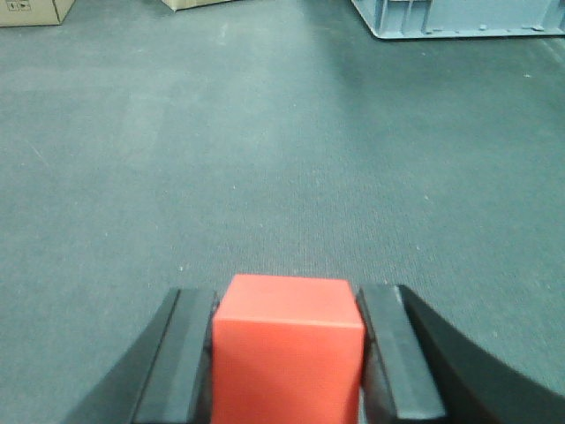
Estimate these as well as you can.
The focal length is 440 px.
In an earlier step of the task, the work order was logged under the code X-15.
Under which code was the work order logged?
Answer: X-15
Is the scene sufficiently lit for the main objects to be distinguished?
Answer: Yes, the scene is lit well enough for the main objects to be distinguished clearly.
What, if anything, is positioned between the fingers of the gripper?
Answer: An orange-red block-shaped object
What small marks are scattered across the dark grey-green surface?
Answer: Small pale specks
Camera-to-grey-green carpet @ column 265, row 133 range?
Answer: About 21.9 in
